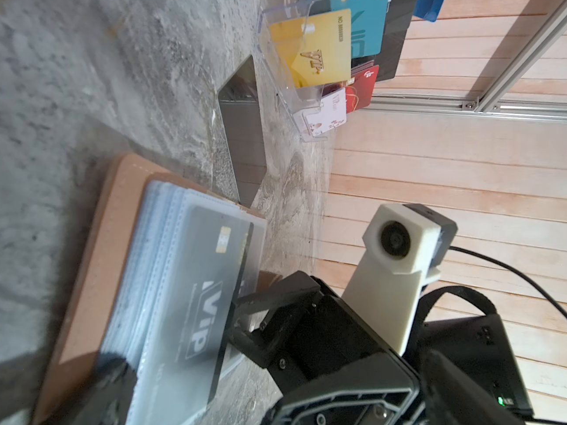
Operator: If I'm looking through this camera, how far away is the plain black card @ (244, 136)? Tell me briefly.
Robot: The plain black card @ (244, 136) is at a depth of 18.8 centimeters.
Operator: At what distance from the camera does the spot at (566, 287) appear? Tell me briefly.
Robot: In this image, the depth of the spot at (566, 287) is roughly 76.1 centimeters.
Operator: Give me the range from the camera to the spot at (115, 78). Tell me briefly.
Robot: Seen from the camera, the spot at (115, 78) lies at a depth of 8.5 centimeters.
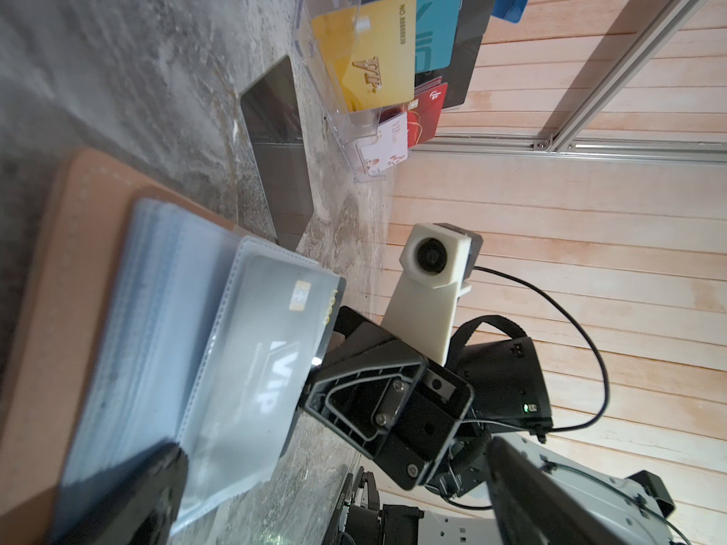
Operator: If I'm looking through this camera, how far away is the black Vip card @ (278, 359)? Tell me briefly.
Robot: The black Vip card @ (278, 359) is at a depth of 11.5 centimeters.
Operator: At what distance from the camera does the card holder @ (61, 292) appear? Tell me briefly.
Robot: In this image, the depth of the card holder @ (61, 292) is roughly 5.1 centimeters.
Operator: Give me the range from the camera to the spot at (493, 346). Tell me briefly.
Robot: Seen from the camera, the spot at (493, 346) lies at a depth of 26.3 centimeters.
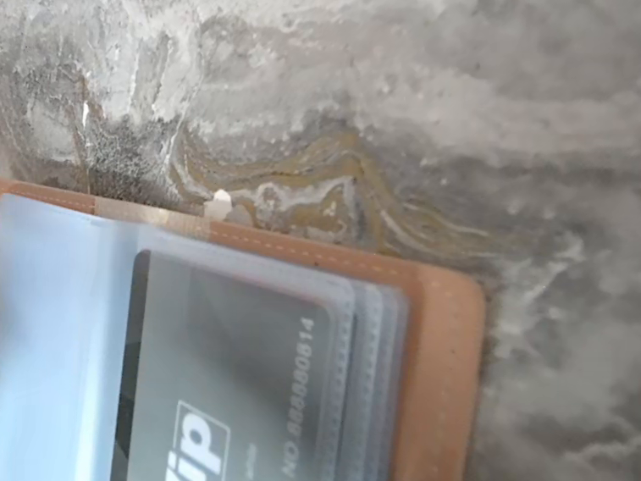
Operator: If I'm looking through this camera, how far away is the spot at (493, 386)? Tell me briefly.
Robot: The spot at (493, 386) is at a depth of 10.6 centimeters.
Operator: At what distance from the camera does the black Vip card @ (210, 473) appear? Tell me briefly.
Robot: In this image, the depth of the black Vip card @ (210, 473) is roughly 11.9 centimeters.
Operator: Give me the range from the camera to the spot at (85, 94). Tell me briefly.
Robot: Seen from the camera, the spot at (85, 94) lies at a depth of 16.5 centimeters.
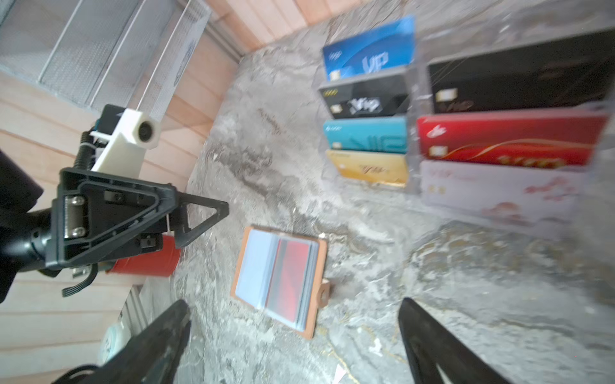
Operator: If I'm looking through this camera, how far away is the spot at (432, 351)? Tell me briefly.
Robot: The spot at (432, 351) is at a depth of 7.5 centimeters.
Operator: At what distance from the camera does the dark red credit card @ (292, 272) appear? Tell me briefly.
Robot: In this image, the depth of the dark red credit card @ (292, 272) is roughly 27.3 centimeters.
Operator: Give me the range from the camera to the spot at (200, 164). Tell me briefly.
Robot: Seen from the camera, the spot at (200, 164) lies at a depth of 59.6 centimeters.
